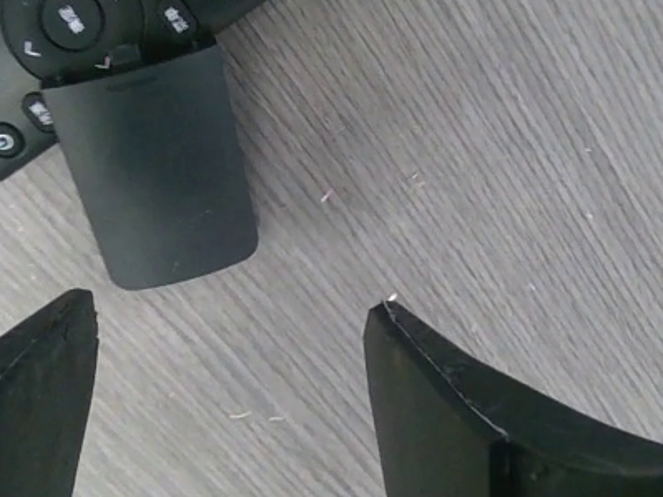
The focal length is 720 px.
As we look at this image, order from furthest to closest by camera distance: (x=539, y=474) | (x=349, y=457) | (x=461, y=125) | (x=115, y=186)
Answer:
(x=349, y=457) > (x=461, y=125) > (x=115, y=186) > (x=539, y=474)

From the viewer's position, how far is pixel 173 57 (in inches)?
5.69

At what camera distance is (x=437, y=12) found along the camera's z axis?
163mm

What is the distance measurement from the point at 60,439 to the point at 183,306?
0.249 ft

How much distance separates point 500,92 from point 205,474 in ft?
0.450

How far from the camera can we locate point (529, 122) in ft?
0.583

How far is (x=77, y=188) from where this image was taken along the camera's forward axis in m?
0.157

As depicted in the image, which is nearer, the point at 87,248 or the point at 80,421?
the point at 80,421

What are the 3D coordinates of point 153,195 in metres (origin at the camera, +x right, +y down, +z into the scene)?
(-0.040, -0.012, 0.159)

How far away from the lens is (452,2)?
163 mm

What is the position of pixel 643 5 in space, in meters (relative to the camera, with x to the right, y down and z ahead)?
(0.070, -0.055, 0.169)

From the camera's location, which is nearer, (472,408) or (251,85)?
(472,408)

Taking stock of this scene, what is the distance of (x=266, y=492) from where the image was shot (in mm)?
221

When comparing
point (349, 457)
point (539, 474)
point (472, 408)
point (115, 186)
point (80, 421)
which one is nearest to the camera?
point (539, 474)

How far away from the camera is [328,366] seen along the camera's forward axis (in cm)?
20.3

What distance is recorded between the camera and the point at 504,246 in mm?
192

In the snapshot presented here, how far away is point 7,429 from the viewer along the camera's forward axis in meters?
0.088

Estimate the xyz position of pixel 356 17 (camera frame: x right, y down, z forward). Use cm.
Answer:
(0.5, -5.2, 16.2)

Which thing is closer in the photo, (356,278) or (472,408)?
(472,408)

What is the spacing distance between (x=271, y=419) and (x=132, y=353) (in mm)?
45

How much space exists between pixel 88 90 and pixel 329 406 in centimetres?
11.3

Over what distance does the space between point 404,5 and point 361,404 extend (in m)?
0.110
